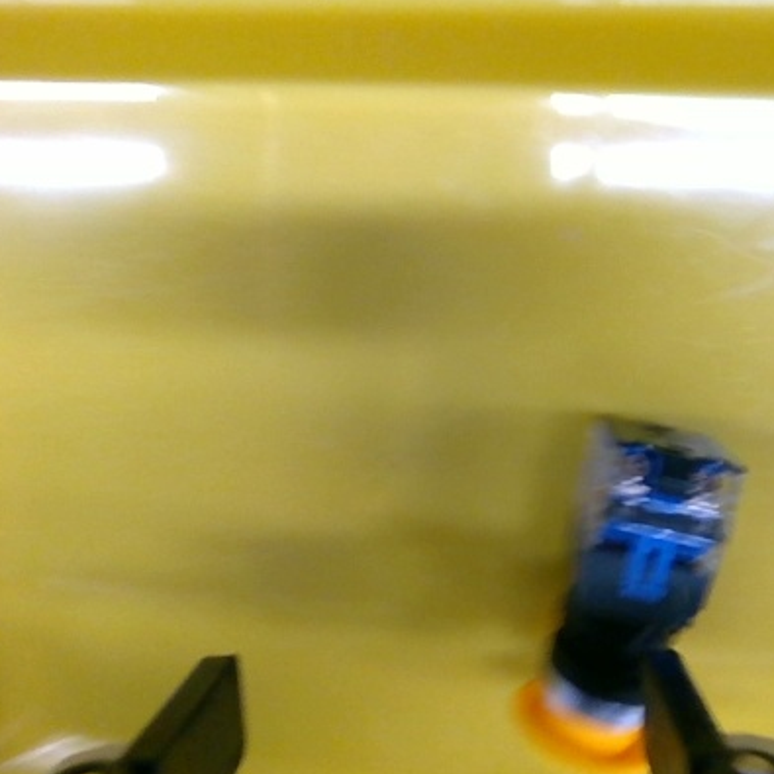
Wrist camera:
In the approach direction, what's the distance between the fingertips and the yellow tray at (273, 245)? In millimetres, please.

Still 43 mm.

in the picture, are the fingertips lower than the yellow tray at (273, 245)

Yes.

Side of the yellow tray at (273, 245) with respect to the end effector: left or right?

Left, as far as I can tell.

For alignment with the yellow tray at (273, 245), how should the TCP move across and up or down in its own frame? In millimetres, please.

Go 45 mm to the left and 95 mm up.

